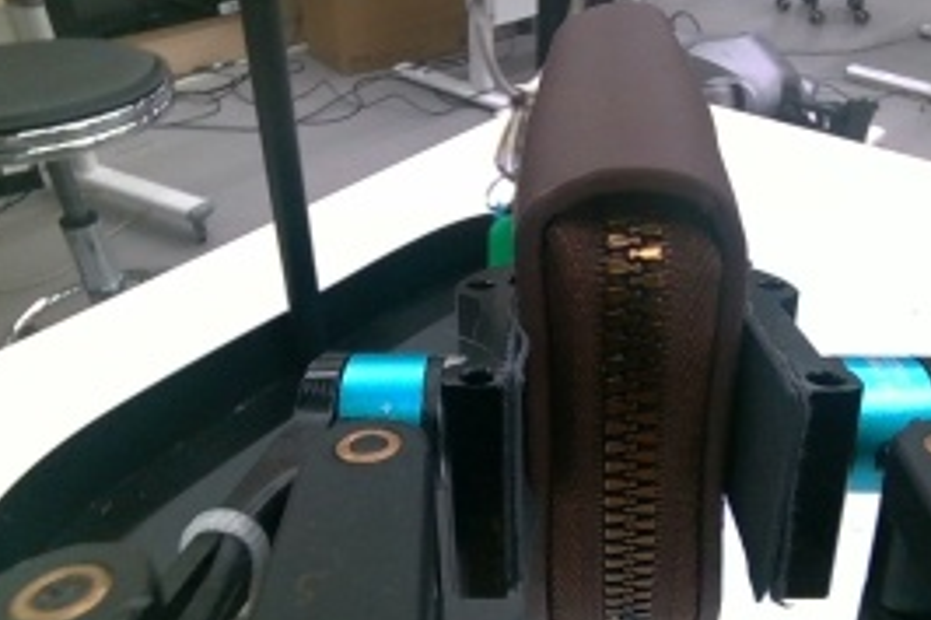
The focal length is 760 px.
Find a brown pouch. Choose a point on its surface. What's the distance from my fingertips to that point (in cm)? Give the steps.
Where the fingertips would meet: at (622, 364), depth ≈ 11.2 cm
Brown pouch: at (631, 260), depth ≈ 8.1 cm
Forward = object depth - fingertip depth = 8.1 - 11.2 = -3.1 cm
Right of the fingertips ≈ -0.2 cm
Down from the fingertips ≈ -1.3 cm
Distance = √(forward² + right² + down²) = √((-3.1)² + (-0.2)² + (-1.3)²) = 3.4 cm
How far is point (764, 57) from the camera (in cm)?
181.9
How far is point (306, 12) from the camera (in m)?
2.370
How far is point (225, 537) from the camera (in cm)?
6.8
